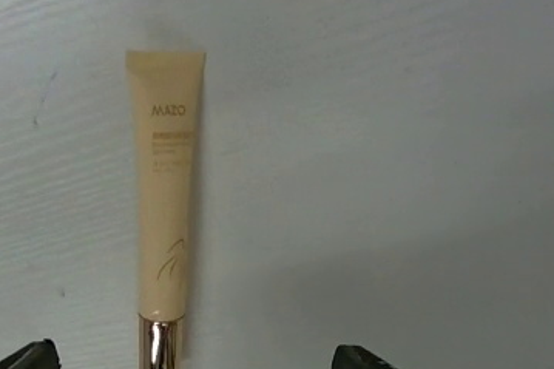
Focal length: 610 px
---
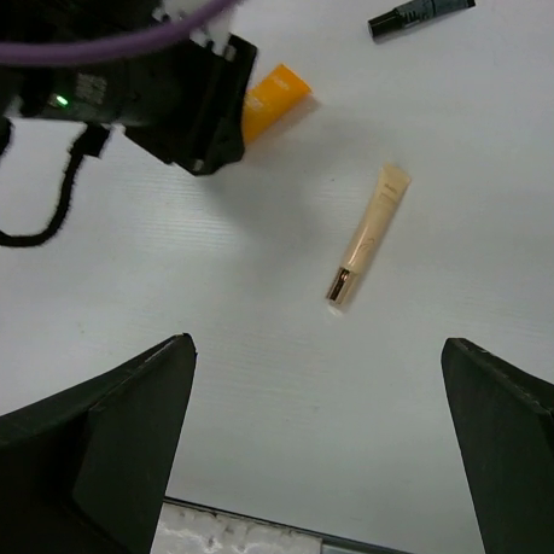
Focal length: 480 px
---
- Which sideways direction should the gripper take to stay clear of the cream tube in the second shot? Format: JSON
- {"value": "left"}
